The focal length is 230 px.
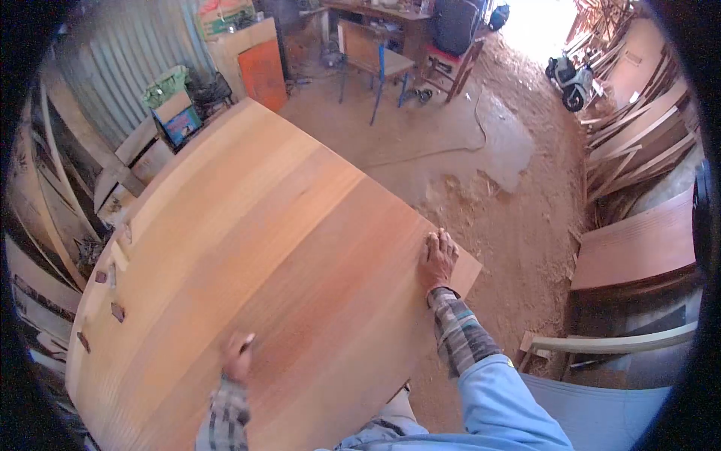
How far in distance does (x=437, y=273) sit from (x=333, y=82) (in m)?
1.959

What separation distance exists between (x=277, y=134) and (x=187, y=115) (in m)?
1.163

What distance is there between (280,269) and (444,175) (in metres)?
1.459

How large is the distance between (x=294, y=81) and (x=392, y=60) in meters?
0.915

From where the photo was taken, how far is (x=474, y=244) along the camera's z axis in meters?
1.447

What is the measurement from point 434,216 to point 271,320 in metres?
1.294

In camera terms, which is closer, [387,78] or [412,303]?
[412,303]

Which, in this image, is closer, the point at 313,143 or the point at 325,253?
the point at 325,253

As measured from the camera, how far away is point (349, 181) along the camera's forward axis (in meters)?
0.660

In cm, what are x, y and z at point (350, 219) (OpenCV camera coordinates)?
(-2.1, 0.1, 61.9)

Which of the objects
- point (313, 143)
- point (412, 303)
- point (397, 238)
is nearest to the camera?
point (412, 303)

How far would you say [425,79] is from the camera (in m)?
1.999

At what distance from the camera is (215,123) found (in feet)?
2.400

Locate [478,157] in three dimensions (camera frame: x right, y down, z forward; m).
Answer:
(1.018, -0.523, 1.717)

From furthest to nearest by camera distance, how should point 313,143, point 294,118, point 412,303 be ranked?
point 294,118
point 313,143
point 412,303

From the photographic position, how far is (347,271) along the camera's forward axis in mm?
566

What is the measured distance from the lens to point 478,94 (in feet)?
7.125

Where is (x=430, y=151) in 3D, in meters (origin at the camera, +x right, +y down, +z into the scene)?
(0.587, -0.550, 1.742)

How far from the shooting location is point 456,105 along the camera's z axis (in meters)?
2.026

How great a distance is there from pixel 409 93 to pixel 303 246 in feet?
6.543

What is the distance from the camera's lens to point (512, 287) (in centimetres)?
136.6

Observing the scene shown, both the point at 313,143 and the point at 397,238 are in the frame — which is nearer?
the point at 397,238

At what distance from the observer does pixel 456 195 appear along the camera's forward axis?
157.9 cm
